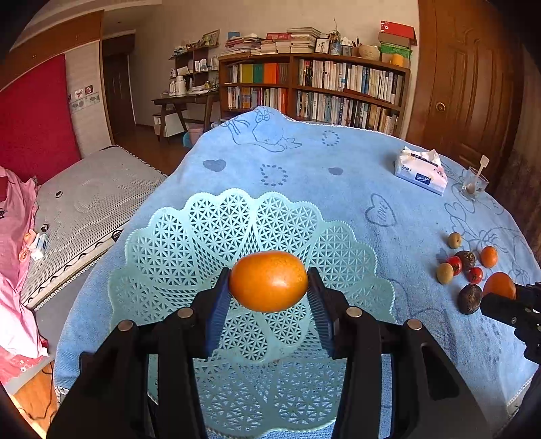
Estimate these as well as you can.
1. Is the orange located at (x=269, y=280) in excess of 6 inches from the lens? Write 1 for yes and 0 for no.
0
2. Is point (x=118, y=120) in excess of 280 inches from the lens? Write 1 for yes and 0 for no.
0
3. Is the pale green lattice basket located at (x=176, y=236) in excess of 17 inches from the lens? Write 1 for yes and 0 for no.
0
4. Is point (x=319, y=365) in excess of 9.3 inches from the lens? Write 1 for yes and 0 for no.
0
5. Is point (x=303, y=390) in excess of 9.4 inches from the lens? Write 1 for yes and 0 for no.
0
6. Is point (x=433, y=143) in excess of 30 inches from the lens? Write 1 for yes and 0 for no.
1
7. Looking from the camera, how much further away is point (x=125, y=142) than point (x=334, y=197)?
Point (x=125, y=142) is 103.5 inches farther back.
